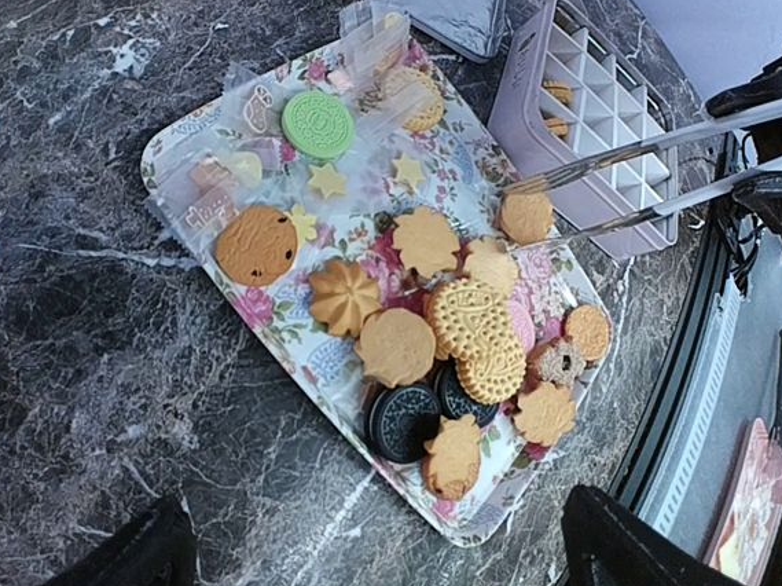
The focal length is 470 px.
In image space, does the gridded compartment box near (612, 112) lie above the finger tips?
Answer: Yes.
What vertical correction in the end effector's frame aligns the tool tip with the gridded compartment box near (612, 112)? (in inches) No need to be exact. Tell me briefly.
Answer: Move 3 in up.
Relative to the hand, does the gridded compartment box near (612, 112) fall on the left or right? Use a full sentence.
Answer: Aligning the TCP with the gridded compartment box near (612, 112) requires a shift to the right.
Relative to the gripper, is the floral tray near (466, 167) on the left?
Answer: No
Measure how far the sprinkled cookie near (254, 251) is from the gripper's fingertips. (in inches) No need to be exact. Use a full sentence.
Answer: The separation between the fingertips and the sprinkled cookie near (254, 251) measures 7 in.
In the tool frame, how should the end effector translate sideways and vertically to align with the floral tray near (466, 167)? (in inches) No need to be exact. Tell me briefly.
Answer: Move 2 in right and 1 in up.
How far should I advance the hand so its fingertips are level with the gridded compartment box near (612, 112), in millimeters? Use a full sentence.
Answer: Along where the gripper points, the separation between its tips and the gridded compartment box near (612, 112) is 314 mm.
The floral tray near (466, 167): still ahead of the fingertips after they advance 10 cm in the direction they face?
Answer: Yes
